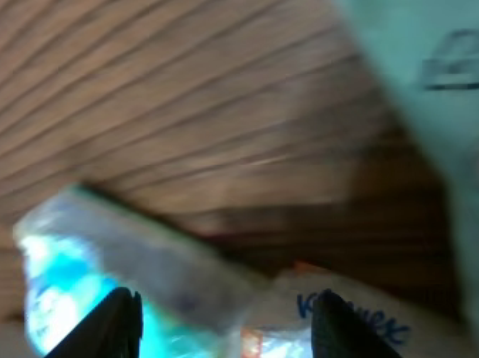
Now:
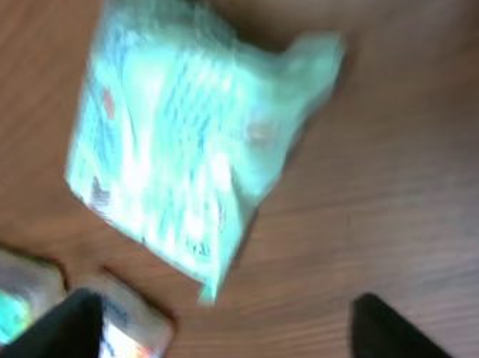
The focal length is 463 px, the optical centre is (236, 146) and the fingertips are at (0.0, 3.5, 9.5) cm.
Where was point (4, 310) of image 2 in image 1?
[158, 344]
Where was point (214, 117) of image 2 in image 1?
out of view
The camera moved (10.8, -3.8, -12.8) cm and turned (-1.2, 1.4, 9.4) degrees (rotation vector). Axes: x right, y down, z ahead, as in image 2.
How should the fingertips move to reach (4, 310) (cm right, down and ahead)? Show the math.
In image 1: (158, 344)
Lens distortion: small
Corrected for the turn = (158, 344) rotated by (1.2, -1.4, -9.4) degrees = (180, 344)
Parallax in x = 180 - 4 = 176 px
Pixels from centre = 180 - 236 = -56 px
Depth = (focal length · move right - pixels from centre · move ahead) / parallax = (463 · 10.8 - (-56) · (-12.8)) / 176 = (5000.4 - 716.8) / 176 = 4283.6 / 176 = 24.3 cm
Right of the camera ≈ -12.3 cm
Down from the camera ≈ 8.7 cm
Offset = (right, down, depth) - fingertips = (-12.3, 8.7, 24.3) - (0.0, 3.5, 9.5) = (-12.3, 5.2, 14.8) cm
Between the fingers? no
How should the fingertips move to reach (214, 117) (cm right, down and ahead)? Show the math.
In image 1: out of view, so can't triangulate
Depth by eye ≈ 13.5 cm
Right of the camera = (x - centre x) · depth / focal length = (214 - 236) · 13.5 / 463 = -0.6 cm
Down from the camera = (y - centre y) · depth / focal length = (117 - 146) · 13.5 / 463 = -0.8 cm
Offset = (right, down, depth) - fingertips = (-0.6, -0.8, 13.5) - (0.0, 3.5, 9.5) = (-0.6, -4.3, 4.0) cm
Between the fingers? no
